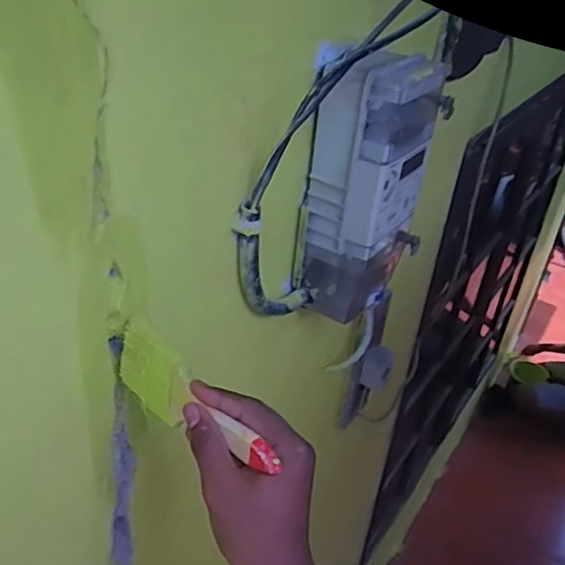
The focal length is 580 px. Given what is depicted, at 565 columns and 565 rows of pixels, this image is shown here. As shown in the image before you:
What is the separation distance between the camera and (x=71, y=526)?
538mm

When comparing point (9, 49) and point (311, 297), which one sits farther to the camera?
point (311, 297)

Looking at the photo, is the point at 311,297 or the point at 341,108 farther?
the point at 311,297

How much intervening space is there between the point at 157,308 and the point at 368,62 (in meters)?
0.312

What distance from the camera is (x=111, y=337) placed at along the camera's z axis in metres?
0.488

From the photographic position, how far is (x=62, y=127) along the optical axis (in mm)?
360

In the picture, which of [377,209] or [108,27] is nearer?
[108,27]

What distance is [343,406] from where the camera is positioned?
110.4cm

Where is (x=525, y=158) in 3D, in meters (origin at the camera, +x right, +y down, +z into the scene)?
(0.865, -0.443, 2.089)

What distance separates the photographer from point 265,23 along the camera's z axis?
0.504 meters

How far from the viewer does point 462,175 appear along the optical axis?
124.8 cm

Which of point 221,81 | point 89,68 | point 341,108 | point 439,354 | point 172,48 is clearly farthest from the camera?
point 439,354

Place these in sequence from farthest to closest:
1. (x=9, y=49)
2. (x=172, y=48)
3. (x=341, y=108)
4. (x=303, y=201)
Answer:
(x=303, y=201) → (x=341, y=108) → (x=172, y=48) → (x=9, y=49)

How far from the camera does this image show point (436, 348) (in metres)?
1.930

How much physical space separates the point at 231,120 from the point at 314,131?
0.434 feet

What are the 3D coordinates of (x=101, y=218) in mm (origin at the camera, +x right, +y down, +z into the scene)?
(-130, -46, 421)

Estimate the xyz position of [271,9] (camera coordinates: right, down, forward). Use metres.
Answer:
(-0.010, -0.233, 0.501)

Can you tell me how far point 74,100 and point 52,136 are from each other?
2.6 cm

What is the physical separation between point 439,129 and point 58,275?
0.978 metres

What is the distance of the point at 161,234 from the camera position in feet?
1.615

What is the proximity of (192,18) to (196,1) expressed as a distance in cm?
1.2

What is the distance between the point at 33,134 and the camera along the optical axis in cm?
34.5

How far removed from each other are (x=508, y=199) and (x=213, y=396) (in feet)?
6.499
